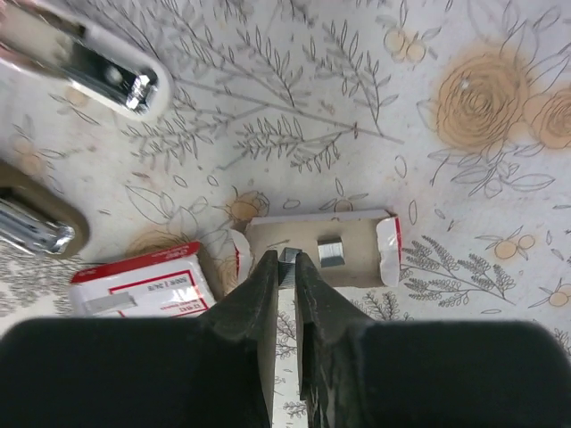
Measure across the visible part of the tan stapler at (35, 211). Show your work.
Actual size ~ 3.0 cm
Opposite edges: (13, 245), (49, 191)
Size in pixels = sqrt((49 - 13)**2 + (245 - 191)**2) = 65 px
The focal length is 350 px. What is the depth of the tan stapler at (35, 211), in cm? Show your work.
Depth = focal length * actual size / size in pixels = 350 * 3.0 / 65 = 16.2 cm
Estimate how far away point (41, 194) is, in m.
0.163
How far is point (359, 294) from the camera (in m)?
0.190
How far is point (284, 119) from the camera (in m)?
0.157
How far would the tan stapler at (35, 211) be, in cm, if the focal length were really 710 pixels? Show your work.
Depth = focal length * actual size / size in pixels = 710 * 3.0 / 65 = 32.8 cm
